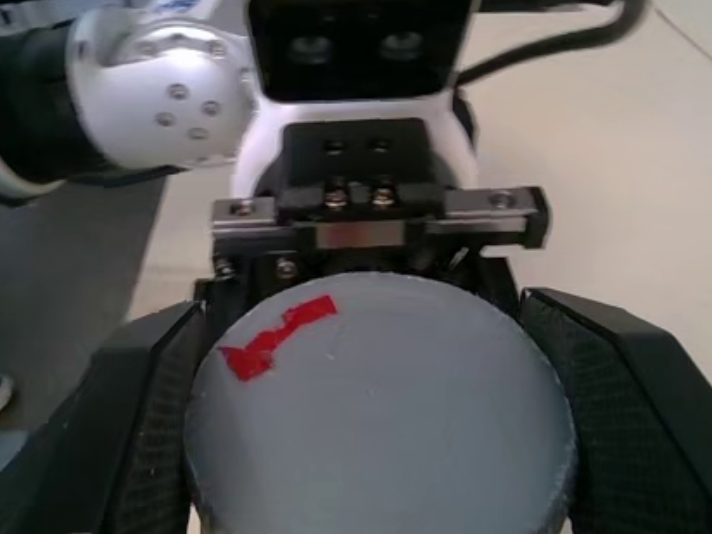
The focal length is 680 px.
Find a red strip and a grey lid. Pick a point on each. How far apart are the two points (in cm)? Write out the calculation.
Red strip: pixel (253, 360), depth ≈ 8.8 cm
Grey lid: pixel (384, 474), depth ≈ 7.5 cm
Gap across the image ≈ 1.9 cm
Depth gap = 8.8 − 7.5 = 1.3 cm
Total distance = √(gap across the image² + depth gap²) = √(1.9² + 1.3²) = 2.3 cm
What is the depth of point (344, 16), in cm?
12.5
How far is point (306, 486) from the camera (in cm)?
7.5
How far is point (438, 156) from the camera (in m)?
0.161
